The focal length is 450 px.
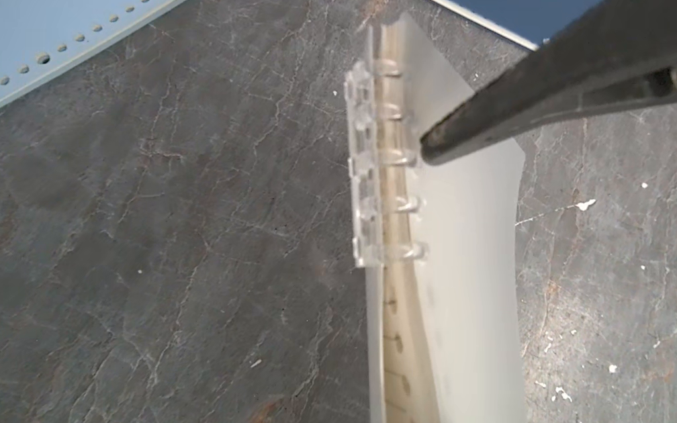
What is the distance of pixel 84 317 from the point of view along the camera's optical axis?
25.3cm

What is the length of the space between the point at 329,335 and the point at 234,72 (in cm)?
15.1

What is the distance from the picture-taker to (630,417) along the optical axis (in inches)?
10.16

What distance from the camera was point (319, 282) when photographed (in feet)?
0.860

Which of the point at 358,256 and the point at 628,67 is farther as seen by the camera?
the point at 358,256

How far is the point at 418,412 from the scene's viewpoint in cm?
9.0

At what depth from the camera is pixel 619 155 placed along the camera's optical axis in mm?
292

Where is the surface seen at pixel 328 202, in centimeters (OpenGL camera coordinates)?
(-0.3, 0.5, -27.1)

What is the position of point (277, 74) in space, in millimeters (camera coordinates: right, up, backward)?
(-33, 76, -283)

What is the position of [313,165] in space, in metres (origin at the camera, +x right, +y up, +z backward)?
(-0.011, 0.025, -0.275)

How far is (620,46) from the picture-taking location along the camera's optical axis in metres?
0.068

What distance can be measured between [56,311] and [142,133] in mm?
89

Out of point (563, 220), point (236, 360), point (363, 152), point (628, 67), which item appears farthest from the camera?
point (563, 220)

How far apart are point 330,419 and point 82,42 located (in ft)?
0.740

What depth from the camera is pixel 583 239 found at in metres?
0.278

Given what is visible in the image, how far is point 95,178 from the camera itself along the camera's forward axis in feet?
0.872

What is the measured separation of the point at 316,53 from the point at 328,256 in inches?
4.63

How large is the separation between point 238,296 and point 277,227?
3.8 centimetres

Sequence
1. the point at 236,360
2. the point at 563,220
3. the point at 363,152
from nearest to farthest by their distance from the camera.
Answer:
1. the point at 363,152
2. the point at 236,360
3. the point at 563,220

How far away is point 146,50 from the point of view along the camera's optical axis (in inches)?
11.05

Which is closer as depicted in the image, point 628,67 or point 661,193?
point 628,67

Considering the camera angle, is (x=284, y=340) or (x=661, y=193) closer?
(x=284, y=340)

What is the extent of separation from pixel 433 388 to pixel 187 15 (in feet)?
0.857
